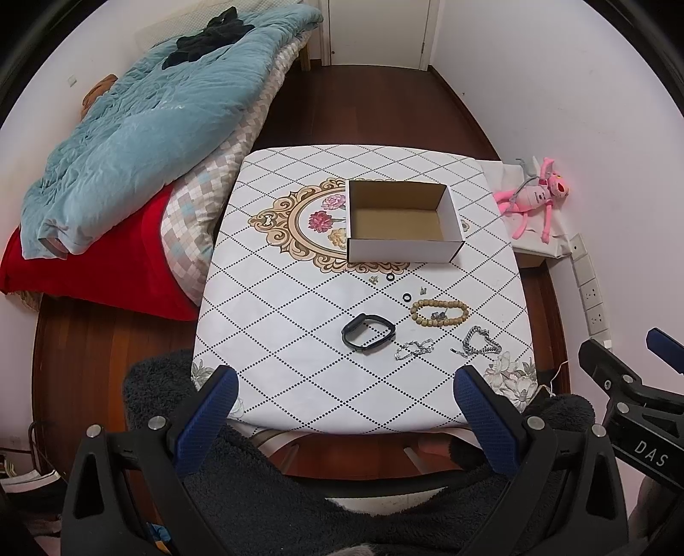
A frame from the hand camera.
Is it false that the black smartwatch is bigger than the cardboard box at <395, 220> in real life?
Answer: yes
Scanned at equal distance, which of the black smartwatch or the cardboard box at <395, 220> would fill fewer pixels of a time-of-flight sensor's image?
Answer: the black smartwatch
